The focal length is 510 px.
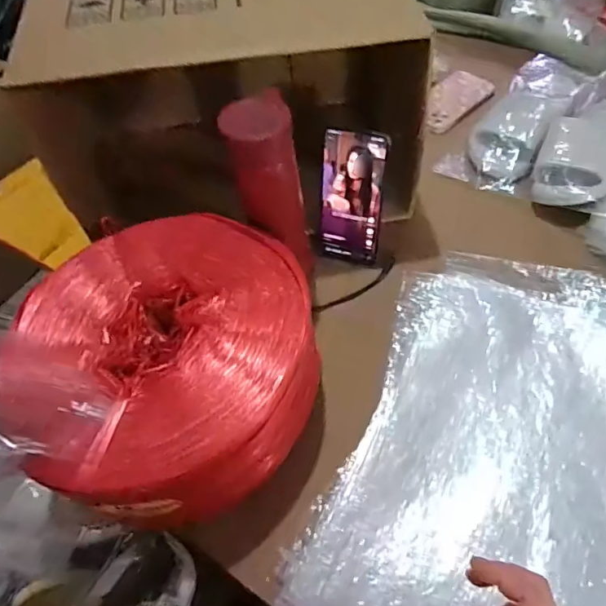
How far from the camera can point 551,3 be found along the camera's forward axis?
1.151 meters

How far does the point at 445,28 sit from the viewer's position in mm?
1030

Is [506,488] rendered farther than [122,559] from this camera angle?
No

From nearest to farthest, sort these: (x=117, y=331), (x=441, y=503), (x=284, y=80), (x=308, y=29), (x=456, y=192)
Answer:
(x=441, y=503), (x=117, y=331), (x=308, y=29), (x=456, y=192), (x=284, y=80)

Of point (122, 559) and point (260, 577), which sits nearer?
point (260, 577)

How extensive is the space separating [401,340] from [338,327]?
9.5 centimetres

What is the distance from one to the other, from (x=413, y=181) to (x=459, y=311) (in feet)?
0.686

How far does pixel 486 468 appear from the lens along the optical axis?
1.485ft

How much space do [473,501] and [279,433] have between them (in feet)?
0.626

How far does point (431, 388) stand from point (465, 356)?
0.171ft

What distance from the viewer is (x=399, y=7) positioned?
559 mm

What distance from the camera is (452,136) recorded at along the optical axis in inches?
31.26

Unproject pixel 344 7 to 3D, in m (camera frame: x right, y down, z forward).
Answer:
(0.048, -0.311, 0.561)

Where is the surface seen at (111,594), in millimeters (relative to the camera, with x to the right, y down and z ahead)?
(-178, 277, 493)

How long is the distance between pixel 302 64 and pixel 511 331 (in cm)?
55.2

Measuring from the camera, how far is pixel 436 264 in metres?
0.647

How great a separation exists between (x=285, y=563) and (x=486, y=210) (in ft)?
1.791

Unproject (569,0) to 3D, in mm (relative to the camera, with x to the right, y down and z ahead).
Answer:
(625, -703, 1162)

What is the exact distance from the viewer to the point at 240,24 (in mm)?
544

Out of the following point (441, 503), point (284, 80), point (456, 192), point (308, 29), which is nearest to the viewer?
point (441, 503)

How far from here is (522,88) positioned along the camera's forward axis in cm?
82.7

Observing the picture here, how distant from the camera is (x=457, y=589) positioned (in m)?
0.394

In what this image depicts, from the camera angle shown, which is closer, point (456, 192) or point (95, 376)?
point (95, 376)
